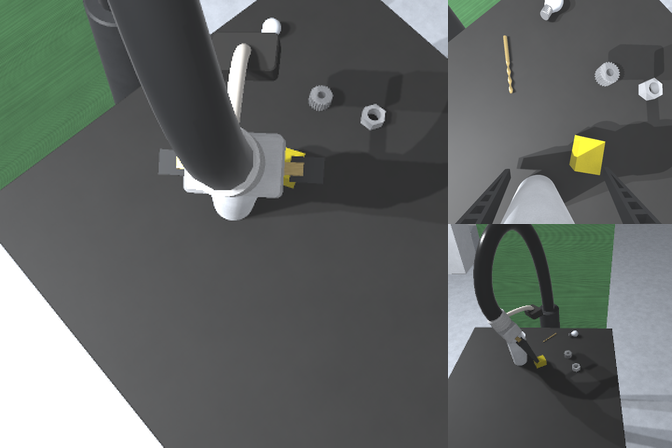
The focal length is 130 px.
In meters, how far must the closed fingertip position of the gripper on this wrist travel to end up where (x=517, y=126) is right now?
0.068

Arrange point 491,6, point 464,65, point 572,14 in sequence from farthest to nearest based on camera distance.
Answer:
point 491,6 → point 572,14 → point 464,65

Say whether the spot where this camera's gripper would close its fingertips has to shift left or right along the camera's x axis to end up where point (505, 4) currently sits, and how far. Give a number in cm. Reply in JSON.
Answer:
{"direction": "left", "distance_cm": 6.5}

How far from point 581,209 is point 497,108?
0.157 m

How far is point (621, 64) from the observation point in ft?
0.614

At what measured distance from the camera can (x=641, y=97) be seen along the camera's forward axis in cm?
18.8

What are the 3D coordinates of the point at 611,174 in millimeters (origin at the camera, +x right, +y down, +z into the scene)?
(50, 60, 125)

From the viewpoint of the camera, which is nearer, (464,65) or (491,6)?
(464,65)

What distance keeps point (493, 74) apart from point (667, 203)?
284 millimetres

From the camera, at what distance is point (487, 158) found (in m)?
0.145

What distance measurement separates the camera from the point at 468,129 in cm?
14.5

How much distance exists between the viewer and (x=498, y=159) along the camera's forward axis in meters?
0.147

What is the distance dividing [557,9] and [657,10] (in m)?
0.169

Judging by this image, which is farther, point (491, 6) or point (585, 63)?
point (491, 6)

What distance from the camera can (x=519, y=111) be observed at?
156 mm

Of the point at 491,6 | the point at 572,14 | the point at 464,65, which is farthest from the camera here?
the point at 491,6

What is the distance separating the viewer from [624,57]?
18.9 centimetres

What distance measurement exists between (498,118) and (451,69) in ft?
0.247

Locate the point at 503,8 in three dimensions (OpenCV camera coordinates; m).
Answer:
(-0.070, -0.130, 0.164)

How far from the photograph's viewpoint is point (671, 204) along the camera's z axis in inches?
7.13

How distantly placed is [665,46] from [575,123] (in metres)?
0.190

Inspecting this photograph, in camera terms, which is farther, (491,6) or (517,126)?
(491,6)

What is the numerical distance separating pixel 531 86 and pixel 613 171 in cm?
15.1

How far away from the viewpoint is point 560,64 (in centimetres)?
17.1

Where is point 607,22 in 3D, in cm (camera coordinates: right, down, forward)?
(6.9, -13.0, 19.0)

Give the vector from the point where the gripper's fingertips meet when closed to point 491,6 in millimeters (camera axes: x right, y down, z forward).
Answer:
(-269, -482, 382)
